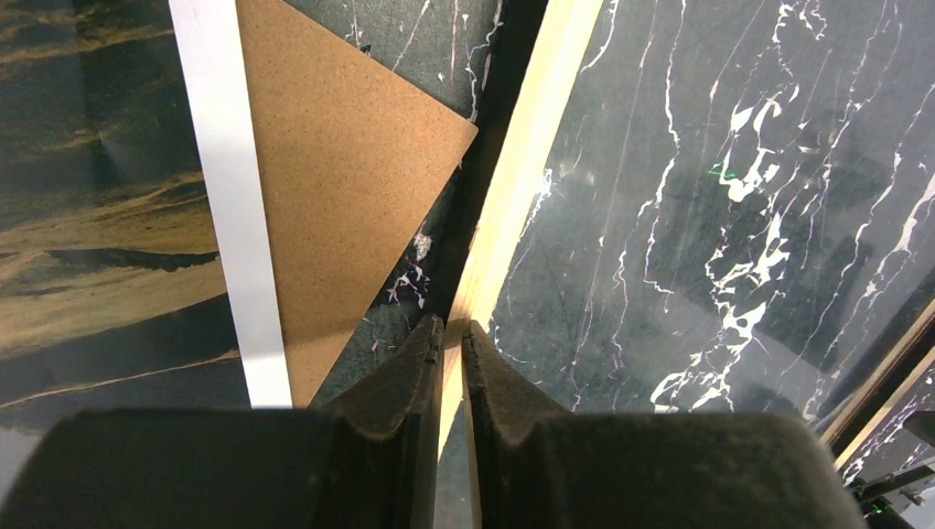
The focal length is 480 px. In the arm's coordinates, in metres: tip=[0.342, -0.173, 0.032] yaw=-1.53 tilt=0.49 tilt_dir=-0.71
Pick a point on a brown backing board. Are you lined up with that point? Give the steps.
Brown backing board: pixel (362, 143)
Going straight down, the gripper lands at: (434, 297)
Offset right in the image ≈ -0.020 m
Offset up in the image ≈ 0.056 m
Image right, in the arm's axes = (cos(yaw), sin(yaw)) = (cos(-1.53), sin(-1.53)) = (0.041, -0.999)
Image up, in the arm's axes = (-sin(yaw), cos(yaw)) = (0.999, 0.041)
Move = offset right × image right + offset up × image up = -0.020 × (0.041, -0.999) + 0.056 × (0.999, 0.041) = (0.055, 0.022) m
New position = tip + move = (0.342, -0.173) + (0.055, 0.022) = (0.397, -0.151) m
Distance to move = √(0.055² + 0.022²) = 0.059 m
Lined up (within 0.02 m)? 0.059 ≥ 0.02, so no
